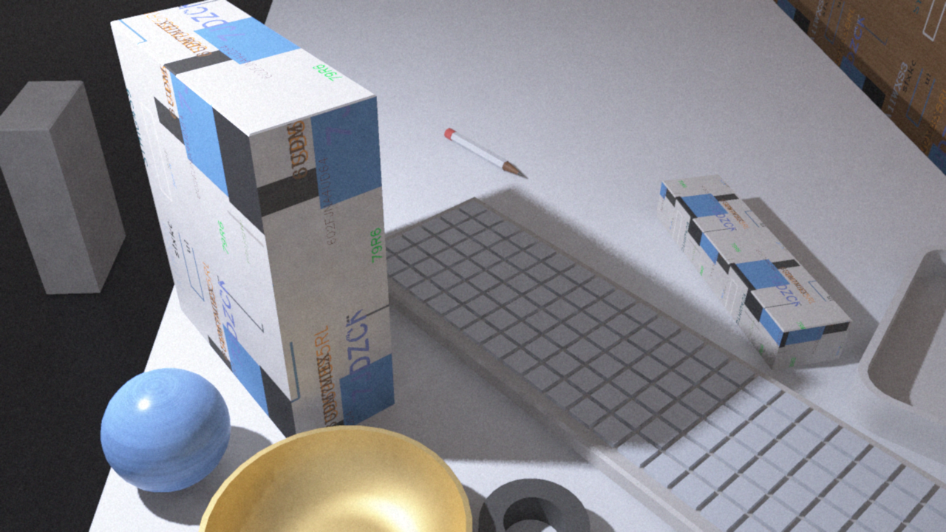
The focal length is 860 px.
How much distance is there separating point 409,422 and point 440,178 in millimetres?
287

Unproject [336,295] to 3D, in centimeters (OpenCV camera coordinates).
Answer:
(-7.2, 1.6, 45.5)

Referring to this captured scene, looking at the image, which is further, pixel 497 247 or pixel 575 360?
pixel 497 247

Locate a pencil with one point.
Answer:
(480,151)

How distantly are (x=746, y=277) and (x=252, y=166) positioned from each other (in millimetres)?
352

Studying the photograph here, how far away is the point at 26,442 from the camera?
1.645 metres

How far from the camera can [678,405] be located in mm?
512

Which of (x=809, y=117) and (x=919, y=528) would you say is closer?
(x=919, y=528)

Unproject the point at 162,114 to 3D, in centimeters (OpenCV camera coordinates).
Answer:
(-16.8, -8.2, 46.5)

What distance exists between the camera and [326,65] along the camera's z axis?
0.434m

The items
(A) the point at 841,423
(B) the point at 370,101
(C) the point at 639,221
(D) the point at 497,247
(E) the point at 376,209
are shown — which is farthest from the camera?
(C) the point at 639,221

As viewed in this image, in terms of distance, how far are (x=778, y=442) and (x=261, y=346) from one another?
11.68 inches

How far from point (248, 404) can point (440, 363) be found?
0.404 feet

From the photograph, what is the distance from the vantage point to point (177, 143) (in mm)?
463

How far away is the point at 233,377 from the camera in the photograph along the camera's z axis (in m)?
0.550

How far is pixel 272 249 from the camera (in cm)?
41.3

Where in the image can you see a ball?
[165,430]

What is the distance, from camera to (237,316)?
1.622ft

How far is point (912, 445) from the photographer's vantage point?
1.660ft
